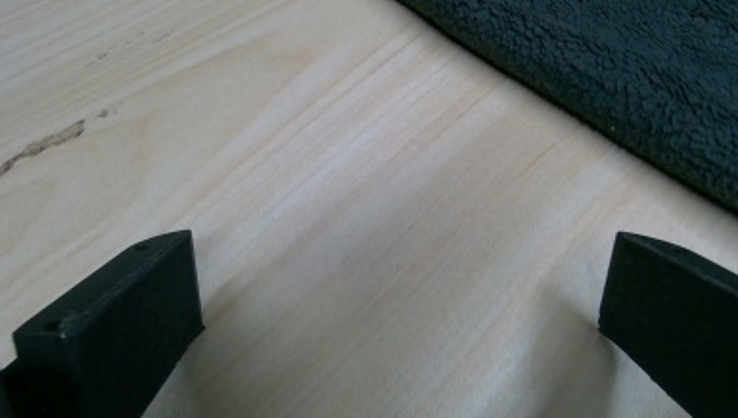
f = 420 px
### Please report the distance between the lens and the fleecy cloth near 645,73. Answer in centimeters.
around 12 centimeters

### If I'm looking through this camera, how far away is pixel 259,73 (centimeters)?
around 13 centimeters

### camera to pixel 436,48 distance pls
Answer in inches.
around 5 inches

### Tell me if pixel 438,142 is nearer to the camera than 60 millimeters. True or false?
false

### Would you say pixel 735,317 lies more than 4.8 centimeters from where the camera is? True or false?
true

